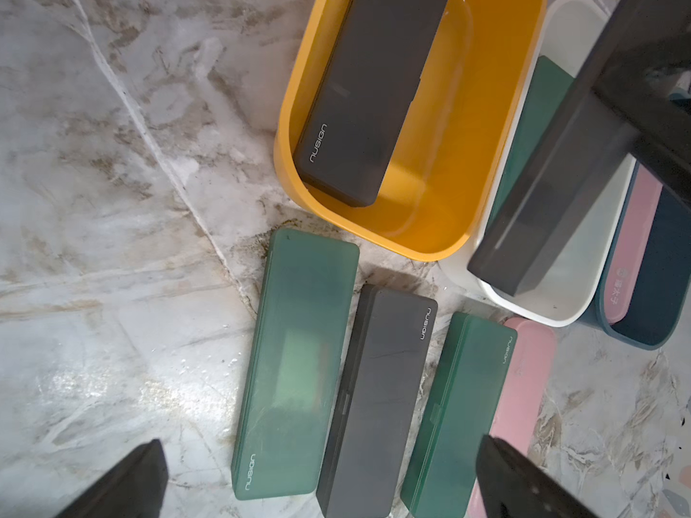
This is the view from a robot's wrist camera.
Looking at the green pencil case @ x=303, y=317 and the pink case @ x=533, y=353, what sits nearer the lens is the green pencil case.
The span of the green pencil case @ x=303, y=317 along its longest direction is 19.1cm.
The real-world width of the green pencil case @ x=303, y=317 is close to 7.1cm.
